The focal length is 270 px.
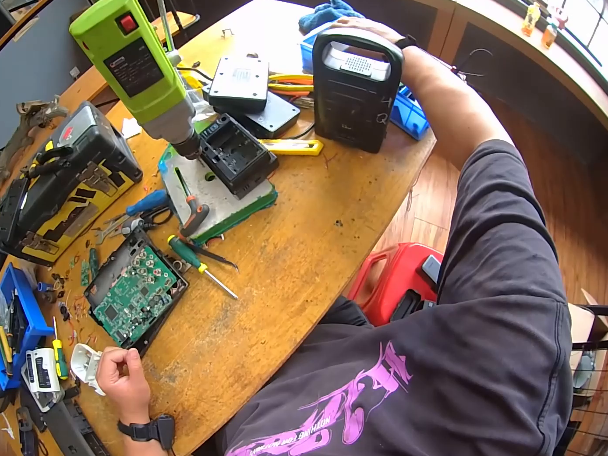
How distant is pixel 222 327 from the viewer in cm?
41.5

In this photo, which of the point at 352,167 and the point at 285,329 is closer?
the point at 285,329

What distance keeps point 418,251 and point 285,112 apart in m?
0.526

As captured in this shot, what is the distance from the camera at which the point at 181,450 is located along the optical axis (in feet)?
1.090

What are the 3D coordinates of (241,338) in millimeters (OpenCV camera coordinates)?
(-99, 183, 411)

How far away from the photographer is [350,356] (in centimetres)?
39.3

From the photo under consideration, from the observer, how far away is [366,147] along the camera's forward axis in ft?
1.617

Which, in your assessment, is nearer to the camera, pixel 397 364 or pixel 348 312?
pixel 397 364

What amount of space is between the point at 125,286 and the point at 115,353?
0.129 metres

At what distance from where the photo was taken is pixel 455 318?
0.208 metres

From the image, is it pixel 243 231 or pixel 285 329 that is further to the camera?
pixel 243 231

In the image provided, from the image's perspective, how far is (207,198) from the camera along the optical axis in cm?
45.4

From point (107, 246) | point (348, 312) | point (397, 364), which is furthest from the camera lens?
point (348, 312)

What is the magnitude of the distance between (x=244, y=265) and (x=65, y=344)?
0.481m

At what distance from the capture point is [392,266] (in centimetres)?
75.5

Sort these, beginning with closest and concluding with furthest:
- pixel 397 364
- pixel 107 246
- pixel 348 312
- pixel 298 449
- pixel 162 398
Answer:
pixel 298 449
pixel 397 364
pixel 162 398
pixel 107 246
pixel 348 312

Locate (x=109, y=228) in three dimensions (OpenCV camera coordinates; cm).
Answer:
(-41.5, -0.1, 47.0)

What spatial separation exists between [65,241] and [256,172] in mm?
473

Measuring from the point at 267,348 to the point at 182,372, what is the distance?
161mm

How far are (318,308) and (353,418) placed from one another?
0.208 meters

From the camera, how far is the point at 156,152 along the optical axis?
0.523 m

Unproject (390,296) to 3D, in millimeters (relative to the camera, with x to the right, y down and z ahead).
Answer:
(240, 181, 691)

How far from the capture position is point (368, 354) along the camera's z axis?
0.373 meters
